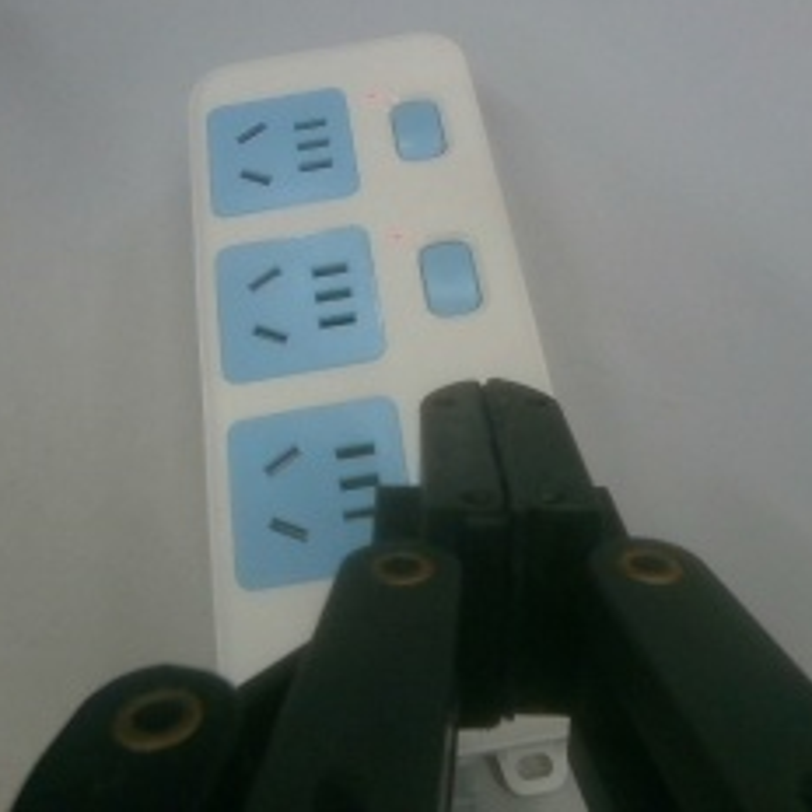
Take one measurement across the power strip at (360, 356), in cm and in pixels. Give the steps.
Real size ~ 7.0 cm
Edge pixels: (204, 364), (540, 347)
Size in the image = sqrt((540 - 204)**2 + (364 - 347)**2) = 336 px
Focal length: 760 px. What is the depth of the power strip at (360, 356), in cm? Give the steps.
Depth = focal length * real size / size in the image = 760 * 7.0 / 336 = 15.8 cm
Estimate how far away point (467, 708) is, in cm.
8.1
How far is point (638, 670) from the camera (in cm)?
6.1
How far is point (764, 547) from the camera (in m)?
0.166
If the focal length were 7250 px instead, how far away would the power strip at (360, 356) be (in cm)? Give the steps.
Depth = focal length * real size / size in the image = 7250 * 7.0 / 336 = 151.0 cm
